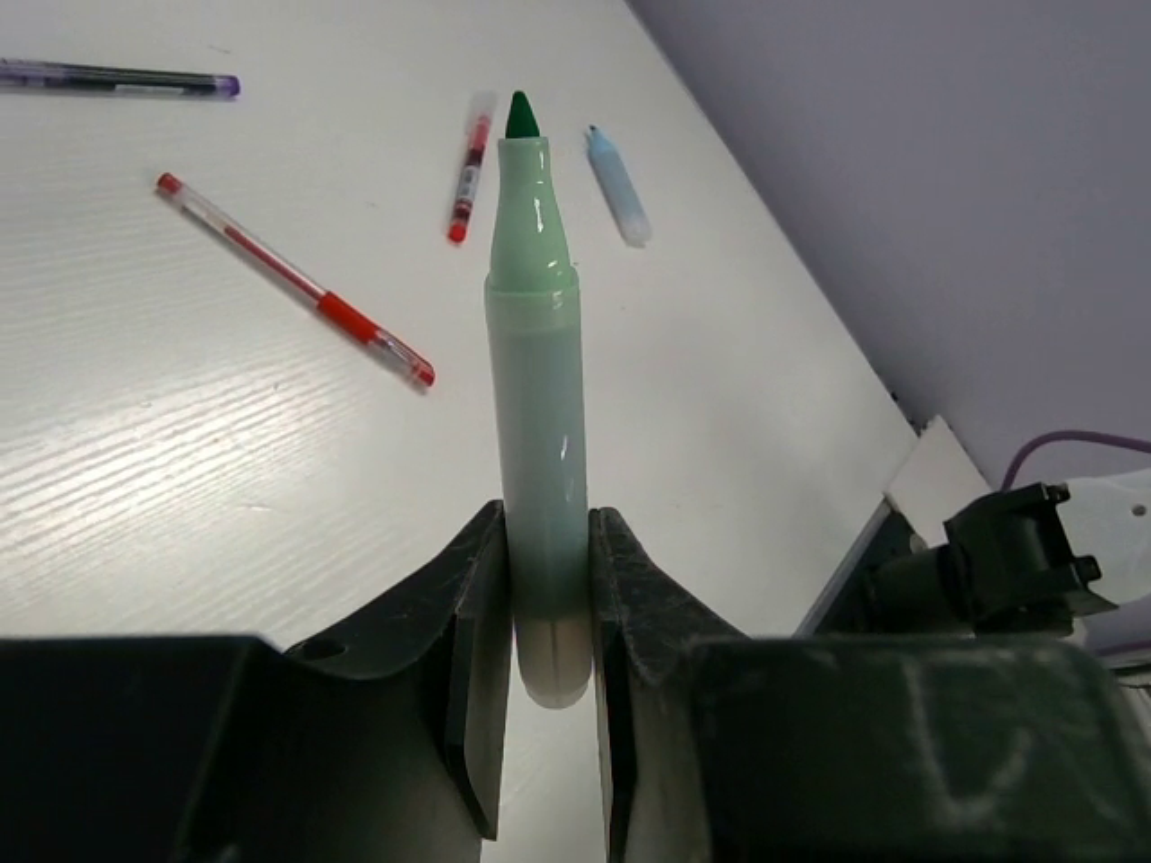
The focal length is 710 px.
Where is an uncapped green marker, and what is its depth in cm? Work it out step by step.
Position in the image: (536, 378)
Opposite edges: (495, 404), (583, 396)
Size in the image = sqrt((583 - 495)^2 + (404 - 396)^2) = 88 px
Physical size ≈ 1.3 cm
Distance = focal length * physical size / size in the image = 710 * 1.3 / 88 = 10.5 cm
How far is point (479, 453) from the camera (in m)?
0.357
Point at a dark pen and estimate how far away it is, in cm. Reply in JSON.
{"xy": [117, 78], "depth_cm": 31.4}
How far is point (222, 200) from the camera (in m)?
0.327
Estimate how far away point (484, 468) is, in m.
0.356
